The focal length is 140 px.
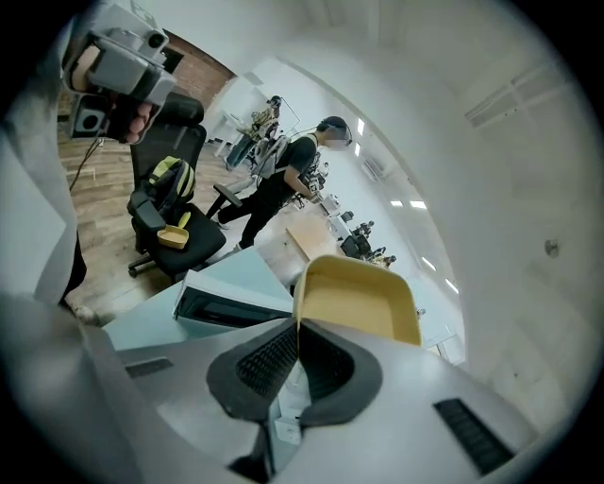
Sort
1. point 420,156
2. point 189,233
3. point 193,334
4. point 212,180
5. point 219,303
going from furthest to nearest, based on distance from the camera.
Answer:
point 212,180, point 420,156, point 189,233, point 193,334, point 219,303

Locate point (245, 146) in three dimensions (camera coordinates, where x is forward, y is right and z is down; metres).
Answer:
(2.268, -1.091, -1.888)

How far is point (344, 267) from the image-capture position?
0.147m

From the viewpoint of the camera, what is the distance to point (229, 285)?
26.7cm

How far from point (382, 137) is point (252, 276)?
207.9 centimetres

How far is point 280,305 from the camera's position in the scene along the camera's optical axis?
1.120ft

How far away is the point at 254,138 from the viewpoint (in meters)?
2.191

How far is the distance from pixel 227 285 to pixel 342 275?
0.750 feet

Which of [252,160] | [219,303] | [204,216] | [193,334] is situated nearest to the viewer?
[219,303]

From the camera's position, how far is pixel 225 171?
219.1 cm

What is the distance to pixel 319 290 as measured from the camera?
15.0cm

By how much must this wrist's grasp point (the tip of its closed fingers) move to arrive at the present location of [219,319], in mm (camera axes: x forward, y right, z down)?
(265, -251, 173)

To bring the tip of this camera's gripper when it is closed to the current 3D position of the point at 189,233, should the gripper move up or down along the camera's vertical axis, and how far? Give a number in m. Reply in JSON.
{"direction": "up", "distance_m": 0.126}

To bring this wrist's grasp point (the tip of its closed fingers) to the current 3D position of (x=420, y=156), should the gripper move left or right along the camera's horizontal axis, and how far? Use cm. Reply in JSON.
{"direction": "right", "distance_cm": 138.8}

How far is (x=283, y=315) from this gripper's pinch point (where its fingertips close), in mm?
287

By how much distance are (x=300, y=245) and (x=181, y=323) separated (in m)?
0.987

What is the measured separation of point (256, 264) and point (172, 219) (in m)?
0.594

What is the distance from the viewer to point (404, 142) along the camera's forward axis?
1.241 meters

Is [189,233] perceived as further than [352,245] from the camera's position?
No

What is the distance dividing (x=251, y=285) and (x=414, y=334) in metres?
0.585

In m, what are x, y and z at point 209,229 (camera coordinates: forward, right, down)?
(0.895, -0.667, -0.115)

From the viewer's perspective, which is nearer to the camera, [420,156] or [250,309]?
[250,309]

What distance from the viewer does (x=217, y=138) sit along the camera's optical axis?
233.1 centimetres

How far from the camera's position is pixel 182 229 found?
2.239ft

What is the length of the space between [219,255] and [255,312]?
128.3cm

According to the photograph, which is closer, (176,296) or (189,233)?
(176,296)

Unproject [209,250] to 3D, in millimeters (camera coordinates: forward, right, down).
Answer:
(817, -607, 36)
